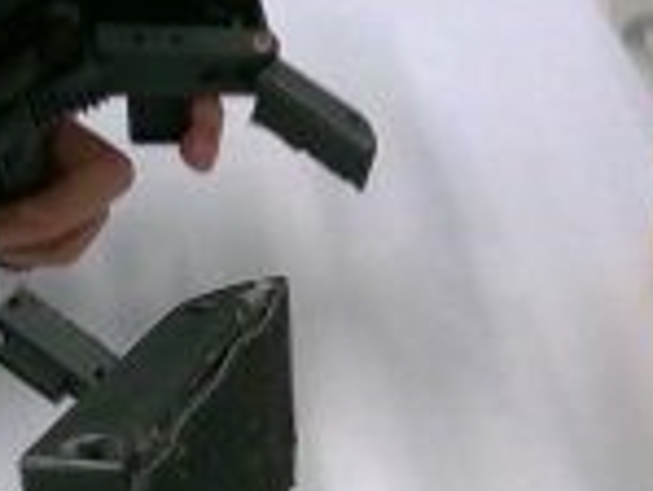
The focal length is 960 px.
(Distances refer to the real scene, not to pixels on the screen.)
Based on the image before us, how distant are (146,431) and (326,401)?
29.7cm

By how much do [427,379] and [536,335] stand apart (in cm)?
4.7

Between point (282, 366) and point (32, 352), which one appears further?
point (32, 352)

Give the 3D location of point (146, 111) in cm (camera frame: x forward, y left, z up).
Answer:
(30.5, 5.2, 4.0)

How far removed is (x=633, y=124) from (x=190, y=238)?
0.203 meters

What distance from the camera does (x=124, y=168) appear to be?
12.84 inches

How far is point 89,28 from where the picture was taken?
0.915ft

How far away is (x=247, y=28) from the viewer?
0.967ft

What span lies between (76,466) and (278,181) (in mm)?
368

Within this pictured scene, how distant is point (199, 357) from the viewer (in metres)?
0.084

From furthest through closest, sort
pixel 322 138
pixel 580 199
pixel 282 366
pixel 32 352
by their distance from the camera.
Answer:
pixel 580 199 > pixel 322 138 > pixel 32 352 > pixel 282 366

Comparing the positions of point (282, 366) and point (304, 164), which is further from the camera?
point (304, 164)

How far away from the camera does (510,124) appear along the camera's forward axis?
0.436 metres

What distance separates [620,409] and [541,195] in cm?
10.8

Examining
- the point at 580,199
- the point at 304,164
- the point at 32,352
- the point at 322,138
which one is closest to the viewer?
the point at 32,352

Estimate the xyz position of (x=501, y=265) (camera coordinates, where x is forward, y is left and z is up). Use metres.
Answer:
(0.390, -0.073, -0.008)

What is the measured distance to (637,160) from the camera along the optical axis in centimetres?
41.2

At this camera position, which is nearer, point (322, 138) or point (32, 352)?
point (32, 352)

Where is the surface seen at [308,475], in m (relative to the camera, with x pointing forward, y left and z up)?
(0.349, 0.005, -0.083)

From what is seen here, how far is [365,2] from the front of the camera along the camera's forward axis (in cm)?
49.5

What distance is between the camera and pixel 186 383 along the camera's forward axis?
80mm

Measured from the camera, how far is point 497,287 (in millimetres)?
384

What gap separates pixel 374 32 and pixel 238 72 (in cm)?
20.8
